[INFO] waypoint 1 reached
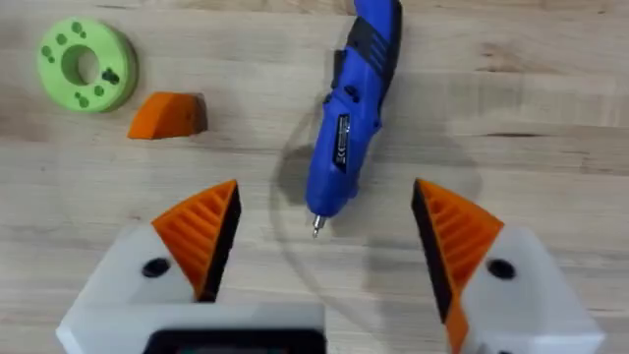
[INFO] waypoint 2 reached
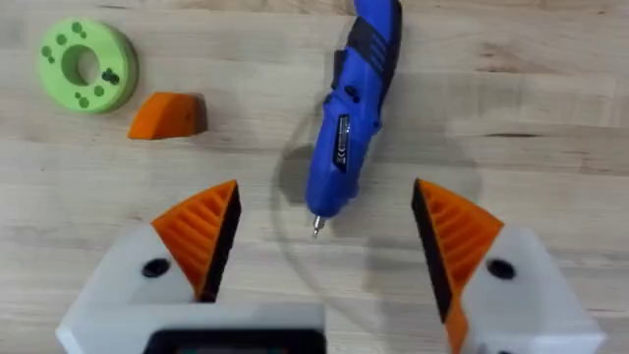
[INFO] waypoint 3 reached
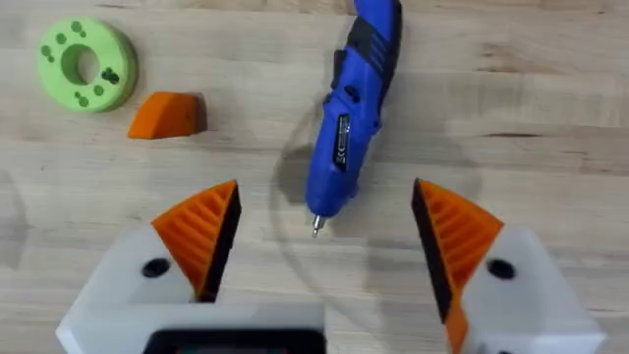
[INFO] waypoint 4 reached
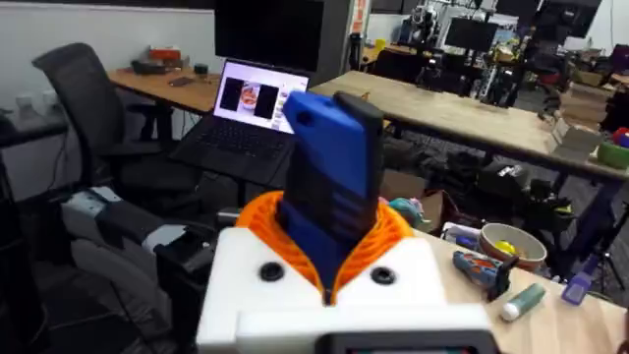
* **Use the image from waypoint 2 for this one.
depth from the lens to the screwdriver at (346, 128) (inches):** 12.3
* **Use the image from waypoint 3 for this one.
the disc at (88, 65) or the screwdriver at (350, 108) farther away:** disc
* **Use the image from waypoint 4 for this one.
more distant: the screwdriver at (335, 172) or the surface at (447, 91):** surface at (447, 91)
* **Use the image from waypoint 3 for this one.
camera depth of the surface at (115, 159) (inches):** 14.6
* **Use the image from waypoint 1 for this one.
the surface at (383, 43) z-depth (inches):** 12.0
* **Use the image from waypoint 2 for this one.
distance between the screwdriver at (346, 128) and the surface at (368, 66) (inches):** 2.2
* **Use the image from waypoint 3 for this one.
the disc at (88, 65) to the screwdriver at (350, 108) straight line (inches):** 10.5
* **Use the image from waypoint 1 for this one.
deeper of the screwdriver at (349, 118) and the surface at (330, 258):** surface at (330, 258)
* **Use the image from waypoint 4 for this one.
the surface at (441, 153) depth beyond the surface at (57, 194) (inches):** 99.7
